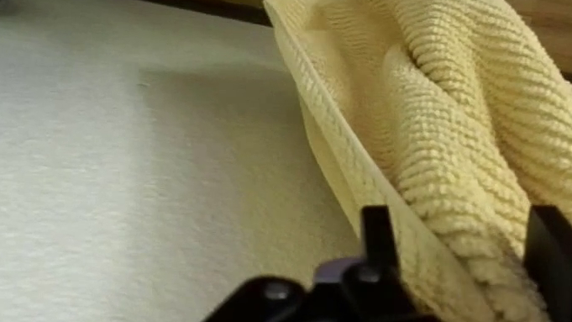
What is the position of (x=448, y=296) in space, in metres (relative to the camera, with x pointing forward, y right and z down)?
(0.160, 0.043, 0.036)

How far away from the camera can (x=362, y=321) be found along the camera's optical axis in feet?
0.35

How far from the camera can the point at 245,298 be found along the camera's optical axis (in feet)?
0.38

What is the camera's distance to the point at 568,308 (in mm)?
134

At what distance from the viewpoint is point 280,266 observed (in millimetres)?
373

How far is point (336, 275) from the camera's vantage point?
13.6cm

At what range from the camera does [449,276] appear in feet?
0.54

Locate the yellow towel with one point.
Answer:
(455, 111)

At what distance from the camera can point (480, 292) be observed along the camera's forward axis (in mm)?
159

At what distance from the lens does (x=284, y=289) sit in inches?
4.67
